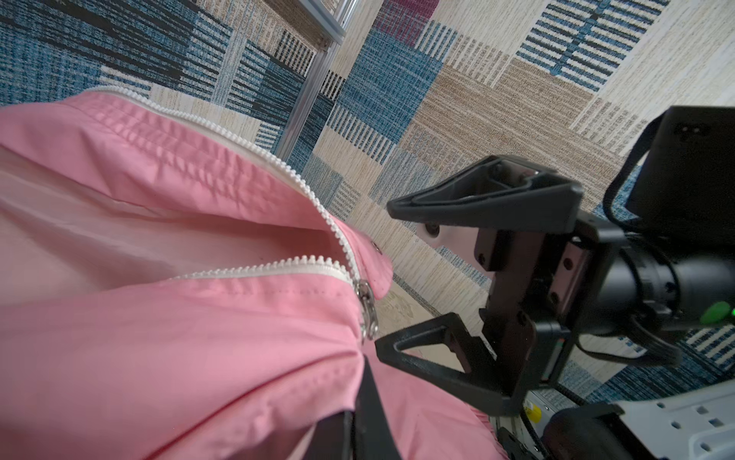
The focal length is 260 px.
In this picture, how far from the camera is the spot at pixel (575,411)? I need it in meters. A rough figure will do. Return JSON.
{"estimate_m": 0.27}

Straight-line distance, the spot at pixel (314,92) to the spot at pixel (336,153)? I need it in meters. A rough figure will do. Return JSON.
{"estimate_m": 0.18}

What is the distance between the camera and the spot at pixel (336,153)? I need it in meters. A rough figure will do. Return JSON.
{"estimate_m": 0.73}

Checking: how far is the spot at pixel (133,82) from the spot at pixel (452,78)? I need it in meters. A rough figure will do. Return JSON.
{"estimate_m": 0.62}

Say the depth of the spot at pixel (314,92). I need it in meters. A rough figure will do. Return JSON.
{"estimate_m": 0.73}

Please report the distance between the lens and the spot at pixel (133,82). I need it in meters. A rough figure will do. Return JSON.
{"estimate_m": 0.44}

